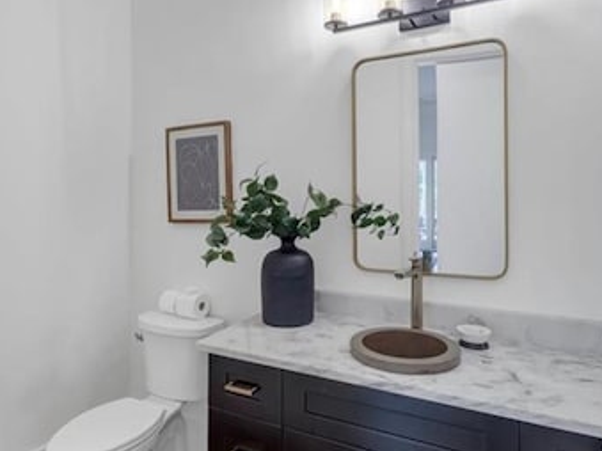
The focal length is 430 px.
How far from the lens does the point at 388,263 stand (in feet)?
5.44

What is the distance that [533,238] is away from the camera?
4.62 feet

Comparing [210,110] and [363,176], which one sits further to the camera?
[210,110]

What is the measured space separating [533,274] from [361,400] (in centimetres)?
70

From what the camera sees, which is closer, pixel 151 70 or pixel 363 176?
pixel 363 176

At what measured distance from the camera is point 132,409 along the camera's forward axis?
1.87 metres

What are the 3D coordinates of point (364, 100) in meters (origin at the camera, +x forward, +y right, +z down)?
(1.64, 0.25, -0.49)

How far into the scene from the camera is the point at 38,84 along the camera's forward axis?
1911 mm

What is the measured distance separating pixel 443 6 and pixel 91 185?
178cm

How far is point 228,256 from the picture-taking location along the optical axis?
1.58m

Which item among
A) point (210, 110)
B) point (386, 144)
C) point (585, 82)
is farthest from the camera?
point (210, 110)

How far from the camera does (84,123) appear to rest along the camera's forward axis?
2103 millimetres

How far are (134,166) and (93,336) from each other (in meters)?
0.89

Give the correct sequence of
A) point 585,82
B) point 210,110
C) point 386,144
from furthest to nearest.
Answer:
point 210,110, point 386,144, point 585,82

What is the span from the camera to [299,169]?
1831 mm

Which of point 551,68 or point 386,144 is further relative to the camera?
point 386,144

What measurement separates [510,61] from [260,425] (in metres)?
1.42

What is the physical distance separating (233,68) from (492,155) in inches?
46.7

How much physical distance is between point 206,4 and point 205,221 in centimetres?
103

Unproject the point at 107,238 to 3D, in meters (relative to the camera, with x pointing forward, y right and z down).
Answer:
(2.26, -0.99, 0.06)

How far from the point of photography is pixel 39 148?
1.94 metres

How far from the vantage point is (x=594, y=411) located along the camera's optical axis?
1.01 metres

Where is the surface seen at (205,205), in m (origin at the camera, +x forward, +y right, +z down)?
(2.11, -0.46, -0.11)
